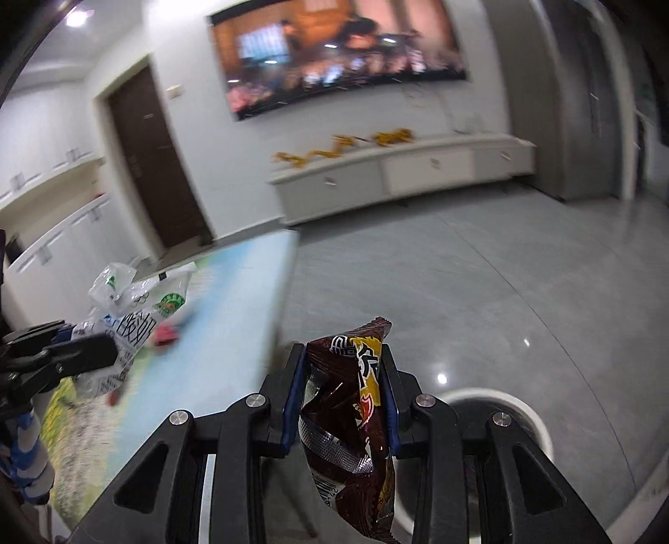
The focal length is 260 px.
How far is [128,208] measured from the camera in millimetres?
1823

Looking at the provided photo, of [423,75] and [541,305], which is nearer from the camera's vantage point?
[541,305]

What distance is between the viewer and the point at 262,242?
456 mm

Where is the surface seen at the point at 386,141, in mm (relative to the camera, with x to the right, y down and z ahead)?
(285, -873, 1377)

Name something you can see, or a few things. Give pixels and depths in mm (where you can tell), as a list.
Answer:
- wall screen (339, 46)
- low white cabinet (397, 172): 1358 mm
- dark brown snack packet (351, 419): 86 mm
- bench (247, 301): 319 mm

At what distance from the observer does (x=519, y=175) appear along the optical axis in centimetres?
154.1

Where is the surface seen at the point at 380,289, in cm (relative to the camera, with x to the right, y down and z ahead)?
(15.9, 1.5, 100.1)

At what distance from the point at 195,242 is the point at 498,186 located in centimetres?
265.1

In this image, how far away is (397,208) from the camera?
157.0 cm

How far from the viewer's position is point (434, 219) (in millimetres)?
1358

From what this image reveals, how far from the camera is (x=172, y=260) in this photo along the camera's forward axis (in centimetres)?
201.0

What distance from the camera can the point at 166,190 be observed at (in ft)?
6.590

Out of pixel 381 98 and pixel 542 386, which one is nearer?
pixel 542 386

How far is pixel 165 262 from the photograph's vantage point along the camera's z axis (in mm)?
2061

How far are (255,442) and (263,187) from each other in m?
1.763

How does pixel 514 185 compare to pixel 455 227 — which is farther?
pixel 514 185

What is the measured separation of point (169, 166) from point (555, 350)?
296.0cm

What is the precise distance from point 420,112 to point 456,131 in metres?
0.309
